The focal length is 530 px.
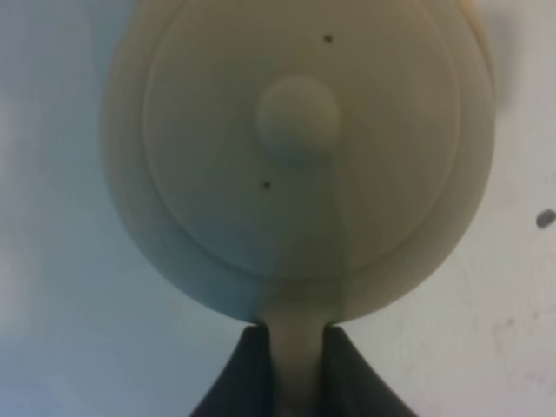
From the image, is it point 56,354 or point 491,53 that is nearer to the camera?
point 491,53

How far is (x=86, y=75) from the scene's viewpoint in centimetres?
17.3

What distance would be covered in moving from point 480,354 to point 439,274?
0.04 meters

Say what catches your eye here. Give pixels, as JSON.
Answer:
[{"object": "loop handle", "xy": [300, 374]}]

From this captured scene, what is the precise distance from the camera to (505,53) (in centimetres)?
16.1

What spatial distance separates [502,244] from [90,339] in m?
0.16

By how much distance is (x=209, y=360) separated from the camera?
8.26 inches

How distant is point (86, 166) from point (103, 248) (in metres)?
0.03

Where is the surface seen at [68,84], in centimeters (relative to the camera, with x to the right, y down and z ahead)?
(-6.9, -4.0, 17.5)

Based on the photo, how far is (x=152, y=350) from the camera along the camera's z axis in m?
0.21

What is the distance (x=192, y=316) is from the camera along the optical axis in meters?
0.20

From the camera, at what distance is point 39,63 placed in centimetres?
17.5

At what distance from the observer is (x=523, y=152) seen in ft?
0.56

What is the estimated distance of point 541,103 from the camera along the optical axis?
6.50 inches

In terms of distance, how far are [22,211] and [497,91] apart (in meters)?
0.17

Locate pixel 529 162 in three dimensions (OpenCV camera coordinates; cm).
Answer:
(8.1, -1.4, 17.1)
